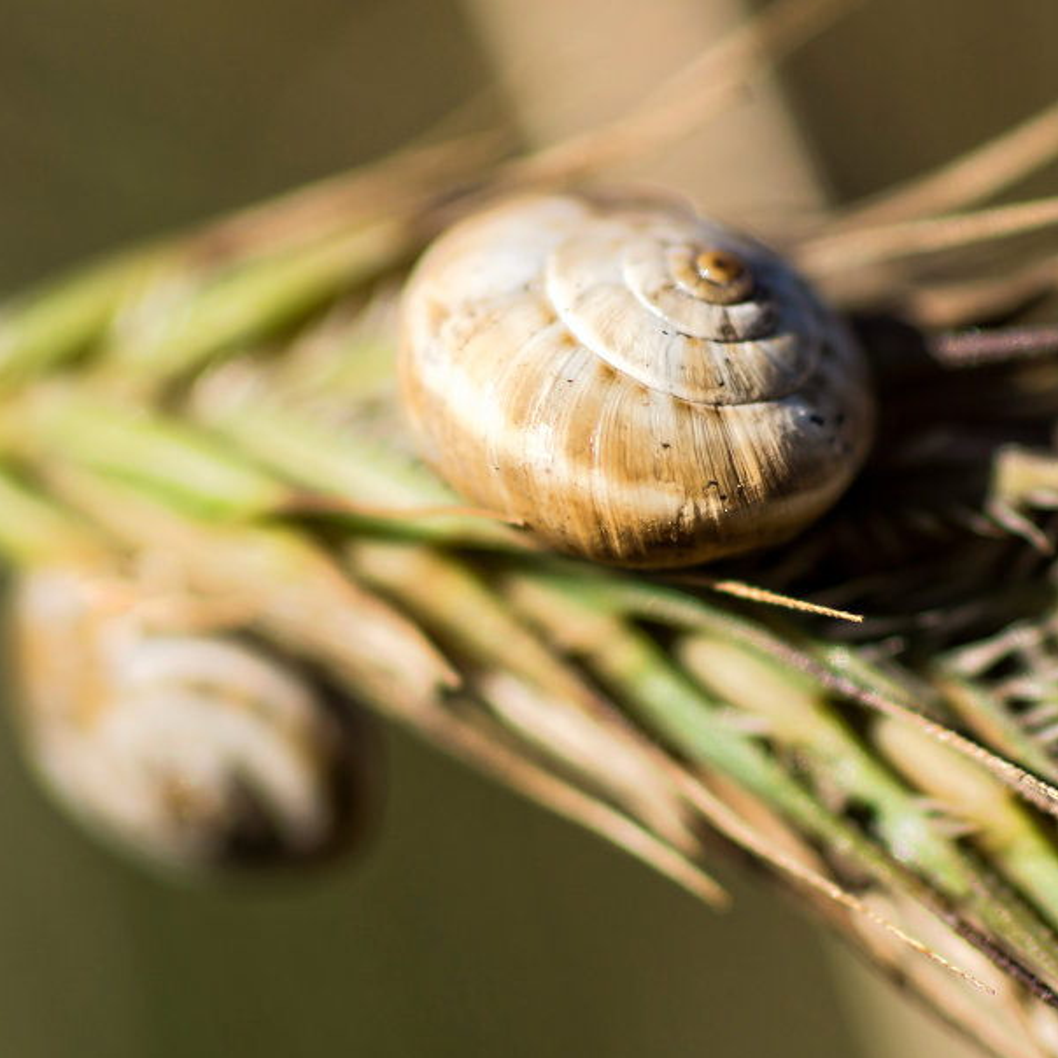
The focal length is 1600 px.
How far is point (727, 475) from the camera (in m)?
0.040
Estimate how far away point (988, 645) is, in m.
0.046
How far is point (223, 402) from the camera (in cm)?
5.6
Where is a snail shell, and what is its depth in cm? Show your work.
Position in the image: (629, 379)
Edges: (403, 307), (866, 451)
Span in pixels = √((866 − 403)² + (451 − 307)²) = 485 px
Real span ≈ 1.2 cm
Depth = focal length × real span ÷ span in pixels = 1600 × 1.2 ÷ 485 = 4.0 cm
